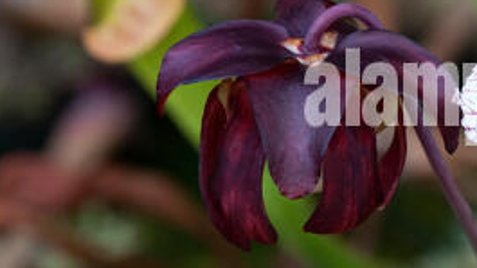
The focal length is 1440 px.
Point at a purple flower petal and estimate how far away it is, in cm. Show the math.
Pixel: (233, 168)
Edges: (222, 83), (245, 249)
Span in the image = √((245 - 222)² + (249 - 83)²) = 168 px
Physical span ≈ 3.7 cm
Distance = focal length · physical span / span in the image = 1440 · 3.7 / 168 = 31.7 cm
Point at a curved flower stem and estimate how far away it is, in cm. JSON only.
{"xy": [474, 236], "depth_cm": 32.9}
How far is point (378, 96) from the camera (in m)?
0.316
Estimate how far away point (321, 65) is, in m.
0.312
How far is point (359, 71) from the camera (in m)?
0.310
